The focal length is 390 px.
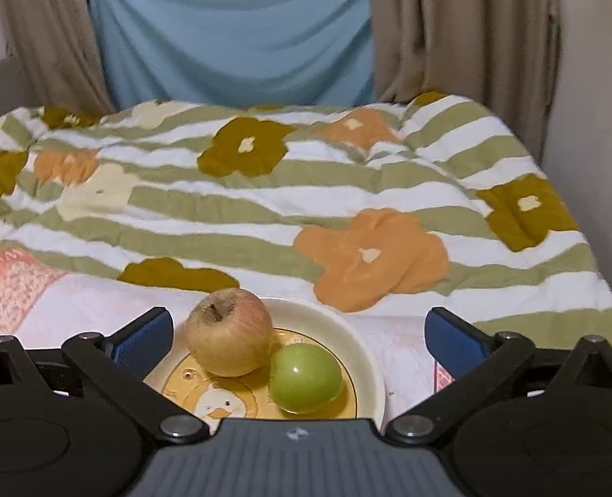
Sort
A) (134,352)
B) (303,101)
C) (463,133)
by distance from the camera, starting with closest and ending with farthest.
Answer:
(134,352) < (463,133) < (303,101)

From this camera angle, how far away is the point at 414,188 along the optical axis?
2.578 ft

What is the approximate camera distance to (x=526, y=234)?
68.8cm

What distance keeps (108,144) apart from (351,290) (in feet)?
3.107

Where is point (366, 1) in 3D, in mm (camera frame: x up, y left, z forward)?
(859, -220, 1180)

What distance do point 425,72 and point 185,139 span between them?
0.728 meters

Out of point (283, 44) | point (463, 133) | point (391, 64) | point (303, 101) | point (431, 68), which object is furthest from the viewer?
point (303, 101)

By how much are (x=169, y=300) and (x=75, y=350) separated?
343 millimetres

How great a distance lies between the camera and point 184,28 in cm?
131.6

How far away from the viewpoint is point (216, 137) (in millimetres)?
1036

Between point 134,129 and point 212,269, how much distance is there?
780 millimetres

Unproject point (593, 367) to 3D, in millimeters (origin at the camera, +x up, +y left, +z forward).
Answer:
(-30, -68, 73)

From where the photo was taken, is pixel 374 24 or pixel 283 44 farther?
pixel 283 44

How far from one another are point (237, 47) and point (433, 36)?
0.754 meters

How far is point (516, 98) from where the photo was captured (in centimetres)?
115.6

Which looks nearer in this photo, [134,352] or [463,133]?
[134,352]

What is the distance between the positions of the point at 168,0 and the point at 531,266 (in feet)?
4.934

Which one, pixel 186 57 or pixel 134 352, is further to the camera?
pixel 186 57

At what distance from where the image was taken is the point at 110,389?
2.67 inches

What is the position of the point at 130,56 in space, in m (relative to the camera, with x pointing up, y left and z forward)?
(0.804, 0.744, 1.412)

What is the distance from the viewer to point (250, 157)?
0.930 meters

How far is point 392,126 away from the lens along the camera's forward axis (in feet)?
3.646

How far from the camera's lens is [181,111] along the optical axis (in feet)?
3.814
